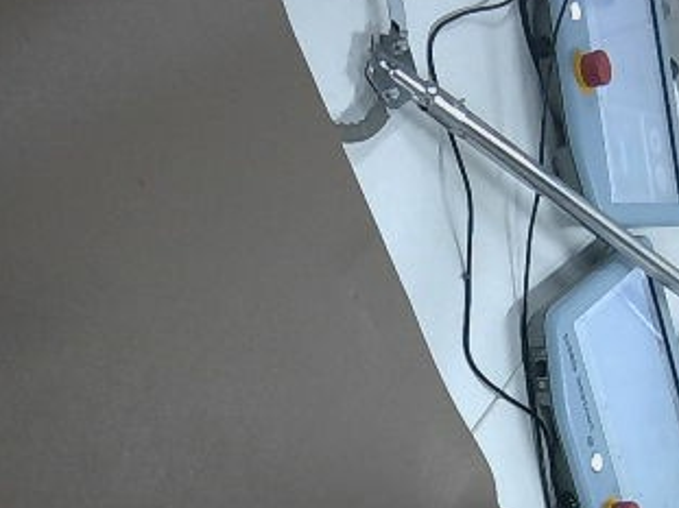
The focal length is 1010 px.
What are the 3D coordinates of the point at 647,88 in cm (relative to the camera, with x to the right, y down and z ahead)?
(27.6, -14.8, 91.8)

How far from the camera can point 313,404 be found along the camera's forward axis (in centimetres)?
41.5

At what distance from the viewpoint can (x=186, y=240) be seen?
0.377 m

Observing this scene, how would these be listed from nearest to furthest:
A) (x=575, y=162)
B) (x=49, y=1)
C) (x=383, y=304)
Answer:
(x=49, y=1) → (x=383, y=304) → (x=575, y=162)

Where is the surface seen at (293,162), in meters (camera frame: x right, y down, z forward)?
(-0.019, -0.038, 0.429)

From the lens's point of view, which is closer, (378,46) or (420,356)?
(420,356)

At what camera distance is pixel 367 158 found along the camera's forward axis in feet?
2.088

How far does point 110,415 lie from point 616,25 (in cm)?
68.1

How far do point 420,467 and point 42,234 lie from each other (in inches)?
8.46

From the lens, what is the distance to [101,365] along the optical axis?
1.113 ft

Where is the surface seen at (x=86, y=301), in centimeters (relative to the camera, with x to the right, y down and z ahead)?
(-8.4, 1.6, 33.9)

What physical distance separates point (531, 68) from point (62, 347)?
581 mm

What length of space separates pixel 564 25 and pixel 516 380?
289mm

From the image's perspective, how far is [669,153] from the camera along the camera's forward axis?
0.937 m

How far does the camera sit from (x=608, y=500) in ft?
2.476

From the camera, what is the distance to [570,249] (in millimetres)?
823

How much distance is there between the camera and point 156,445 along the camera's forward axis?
35.1 cm

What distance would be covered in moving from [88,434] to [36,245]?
0.064 m

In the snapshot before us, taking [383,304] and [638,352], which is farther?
[638,352]

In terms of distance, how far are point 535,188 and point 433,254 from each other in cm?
11.7

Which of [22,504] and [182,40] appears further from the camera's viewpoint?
[182,40]

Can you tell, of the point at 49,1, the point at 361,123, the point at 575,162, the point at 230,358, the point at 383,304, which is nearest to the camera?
the point at 49,1

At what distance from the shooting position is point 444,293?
67.8 centimetres
